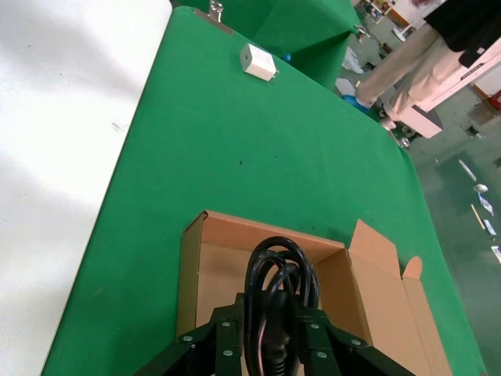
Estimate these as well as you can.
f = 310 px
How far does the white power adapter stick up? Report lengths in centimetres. Approx. 2.9 centimetres.
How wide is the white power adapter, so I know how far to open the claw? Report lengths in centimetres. Approx. 6.7 centimetres.
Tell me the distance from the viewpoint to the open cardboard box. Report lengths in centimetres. Approx. 32.7 centimetres.
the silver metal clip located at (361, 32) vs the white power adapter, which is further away The silver metal clip.
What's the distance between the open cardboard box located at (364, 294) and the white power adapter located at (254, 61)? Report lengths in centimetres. Approx. 38.7 centimetres.
